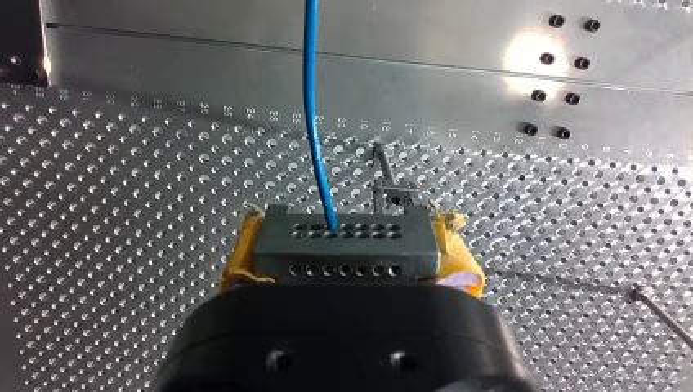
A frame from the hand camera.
1. Depth of point 46,22 from the viewer?
A: 0.421 metres
B: 0.232 metres
A
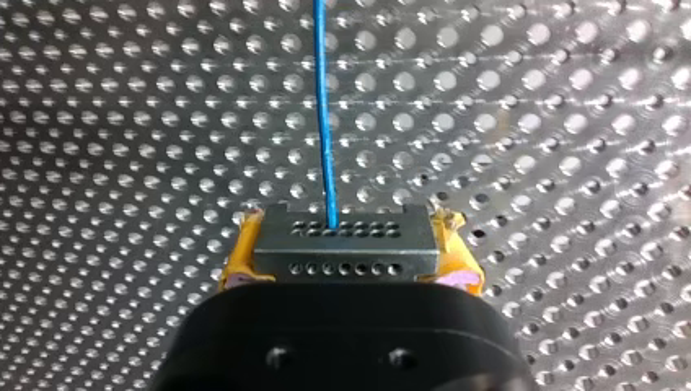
2. Depth of point 22,173 from the viewer?
A: 0.087 metres
B: 0.674 metres
C: 0.173 metres
D: 0.341 metres
D
